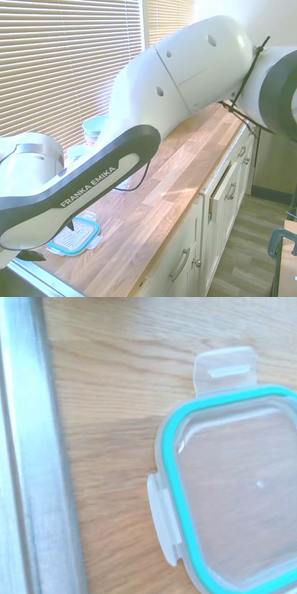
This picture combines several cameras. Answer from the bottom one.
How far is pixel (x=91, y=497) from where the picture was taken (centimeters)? 20.6 centimeters.
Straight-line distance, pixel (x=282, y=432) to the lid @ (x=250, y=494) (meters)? 0.055 meters.
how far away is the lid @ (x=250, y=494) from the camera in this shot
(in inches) 9.6 inches.
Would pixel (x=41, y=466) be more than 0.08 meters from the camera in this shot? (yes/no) Yes.
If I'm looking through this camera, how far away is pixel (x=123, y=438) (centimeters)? 22.1 centimeters.
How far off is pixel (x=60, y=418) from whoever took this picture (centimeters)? 20.9 centimeters.
